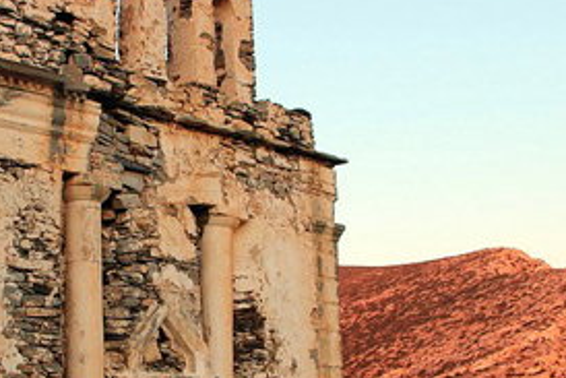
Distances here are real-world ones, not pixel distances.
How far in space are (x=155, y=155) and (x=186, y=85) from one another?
108cm

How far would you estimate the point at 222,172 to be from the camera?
1300cm

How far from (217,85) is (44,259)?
4484 mm

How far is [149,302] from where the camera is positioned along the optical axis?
11.7 metres

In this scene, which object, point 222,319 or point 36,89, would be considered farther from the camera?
point 222,319

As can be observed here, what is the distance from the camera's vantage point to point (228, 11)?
556 inches

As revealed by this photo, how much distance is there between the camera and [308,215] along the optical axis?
1437 centimetres

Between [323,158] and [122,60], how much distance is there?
3.44 meters

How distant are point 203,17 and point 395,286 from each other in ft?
111

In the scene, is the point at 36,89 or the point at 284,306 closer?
the point at 36,89

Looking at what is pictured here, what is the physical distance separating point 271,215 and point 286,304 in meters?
1.11

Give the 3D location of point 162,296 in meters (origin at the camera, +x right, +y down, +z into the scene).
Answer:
(-1.31, 1.16, 11.89)

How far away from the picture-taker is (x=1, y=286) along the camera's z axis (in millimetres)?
9633

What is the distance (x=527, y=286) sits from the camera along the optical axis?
136 ft

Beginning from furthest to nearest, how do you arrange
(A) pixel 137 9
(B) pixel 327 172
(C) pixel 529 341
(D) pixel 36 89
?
(C) pixel 529 341 → (B) pixel 327 172 → (A) pixel 137 9 → (D) pixel 36 89

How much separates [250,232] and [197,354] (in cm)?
196

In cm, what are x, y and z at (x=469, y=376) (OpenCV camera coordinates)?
(591, 601, 3598)

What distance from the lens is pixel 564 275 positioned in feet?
138

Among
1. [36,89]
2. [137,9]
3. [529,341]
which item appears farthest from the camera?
[529,341]

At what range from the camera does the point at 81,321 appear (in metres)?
10.3

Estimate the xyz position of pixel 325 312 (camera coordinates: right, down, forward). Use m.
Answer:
(0.53, 1.59, 14.29)

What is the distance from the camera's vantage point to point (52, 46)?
10604mm

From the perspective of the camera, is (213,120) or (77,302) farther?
(213,120)
